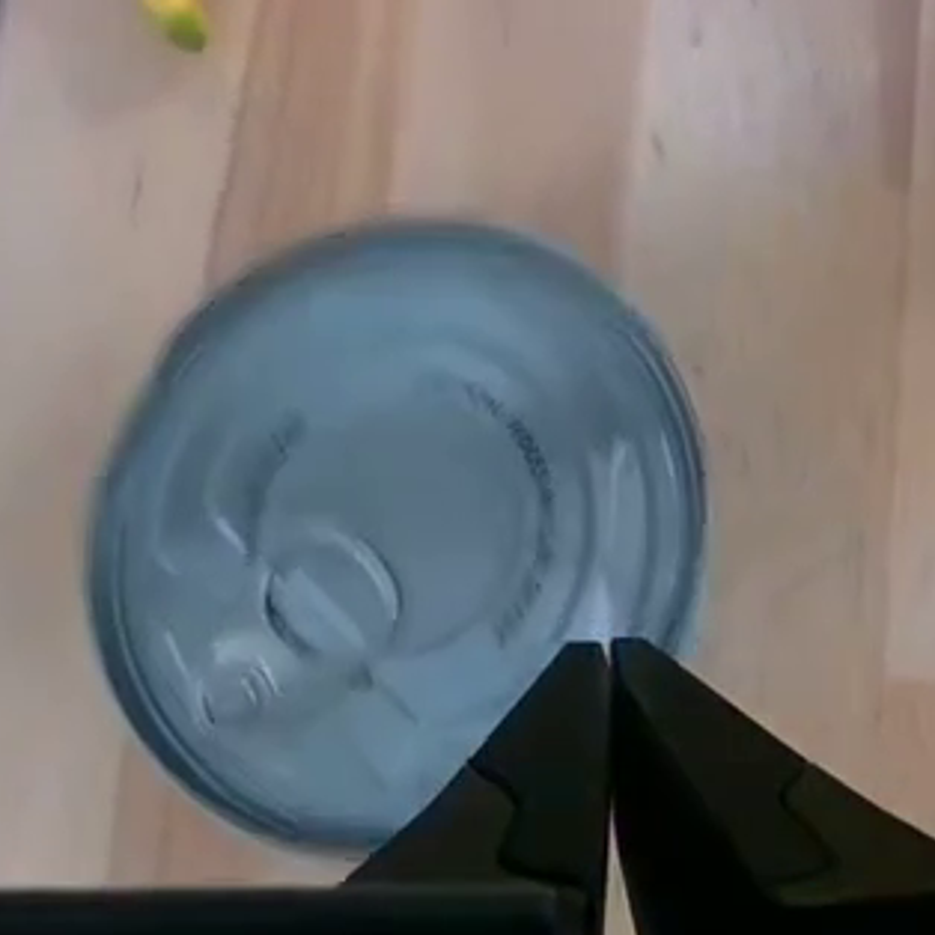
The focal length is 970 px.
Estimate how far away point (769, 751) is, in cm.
7.8
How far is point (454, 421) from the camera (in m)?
0.132
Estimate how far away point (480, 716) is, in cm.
12.4
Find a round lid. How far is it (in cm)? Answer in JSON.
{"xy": [400, 495], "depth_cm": 13.1}
